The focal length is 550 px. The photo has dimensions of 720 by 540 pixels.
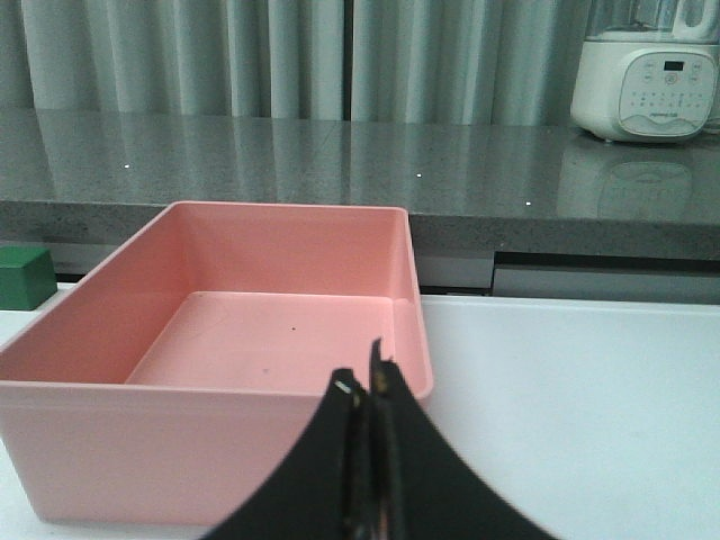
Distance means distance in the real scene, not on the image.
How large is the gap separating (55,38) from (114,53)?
4.99 inches

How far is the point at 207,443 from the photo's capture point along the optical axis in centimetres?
29.7

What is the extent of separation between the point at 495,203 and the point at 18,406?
0.488 metres

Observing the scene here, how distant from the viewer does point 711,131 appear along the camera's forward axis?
3.444 feet

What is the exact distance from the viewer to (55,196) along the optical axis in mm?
589

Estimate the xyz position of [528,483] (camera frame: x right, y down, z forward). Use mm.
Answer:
(113, 148, 366)

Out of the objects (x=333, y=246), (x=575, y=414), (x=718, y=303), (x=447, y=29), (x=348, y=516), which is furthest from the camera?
(x=447, y=29)

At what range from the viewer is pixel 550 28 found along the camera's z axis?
1.041 m

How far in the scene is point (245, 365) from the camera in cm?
47.2

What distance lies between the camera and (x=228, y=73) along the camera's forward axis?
115.9cm

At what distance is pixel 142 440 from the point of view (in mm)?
297

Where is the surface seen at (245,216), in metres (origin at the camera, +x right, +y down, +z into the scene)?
(-0.112, -0.041, 0.559)

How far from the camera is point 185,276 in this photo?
1.878ft

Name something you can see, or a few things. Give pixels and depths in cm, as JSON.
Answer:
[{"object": "bin", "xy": [236, 428], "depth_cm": 29.1}]

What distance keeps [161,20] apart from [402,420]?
120.8cm

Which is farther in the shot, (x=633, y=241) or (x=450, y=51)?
(x=450, y=51)

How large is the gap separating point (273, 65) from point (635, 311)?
820mm

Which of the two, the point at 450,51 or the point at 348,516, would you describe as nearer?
the point at 348,516
